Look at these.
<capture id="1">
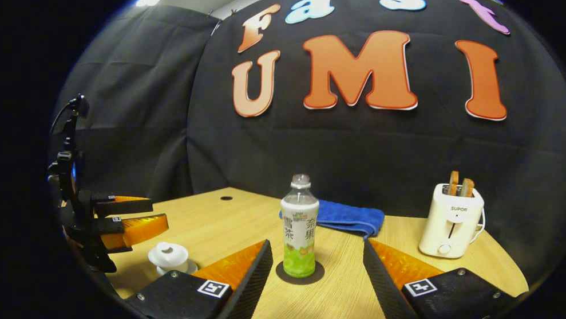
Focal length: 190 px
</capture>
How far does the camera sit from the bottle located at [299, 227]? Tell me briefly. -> Somewhere near 25.3 centimeters.
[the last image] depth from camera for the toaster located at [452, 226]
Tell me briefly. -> Roughly 22.6 centimeters.
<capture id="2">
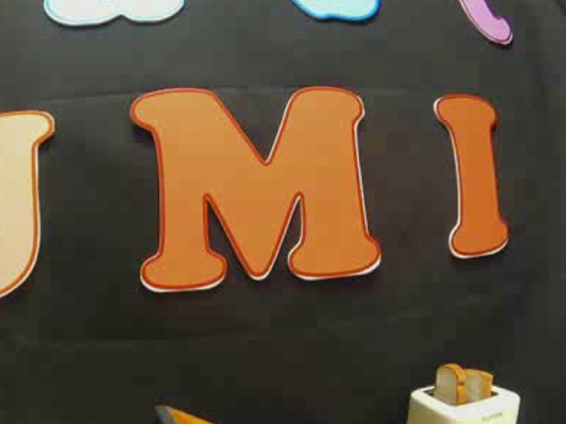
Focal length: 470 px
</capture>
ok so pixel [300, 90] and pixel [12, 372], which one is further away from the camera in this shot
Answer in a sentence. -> It would be pixel [300, 90].
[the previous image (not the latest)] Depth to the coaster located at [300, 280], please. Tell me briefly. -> Somewhere near 26.2 centimeters.
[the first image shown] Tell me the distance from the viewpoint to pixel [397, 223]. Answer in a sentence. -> Pixel [397, 223] sits about 45.0 centimeters away.
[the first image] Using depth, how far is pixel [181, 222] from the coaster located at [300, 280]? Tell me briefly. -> Around 40.7 centimeters, point to point.
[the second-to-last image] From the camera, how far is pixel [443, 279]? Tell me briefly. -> 4.8 centimeters.
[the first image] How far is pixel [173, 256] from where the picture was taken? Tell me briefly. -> 23.8 centimeters or so.
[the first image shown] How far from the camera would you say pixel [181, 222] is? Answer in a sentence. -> I'd say 47.7 centimeters.
